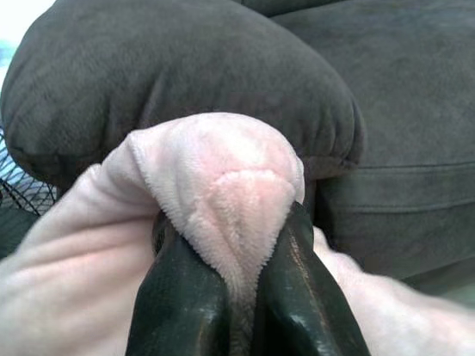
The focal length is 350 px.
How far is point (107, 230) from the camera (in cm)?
11.3
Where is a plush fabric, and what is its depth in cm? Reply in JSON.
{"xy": [124, 57], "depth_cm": 18.8}
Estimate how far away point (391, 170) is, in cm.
31.3
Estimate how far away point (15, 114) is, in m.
0.19
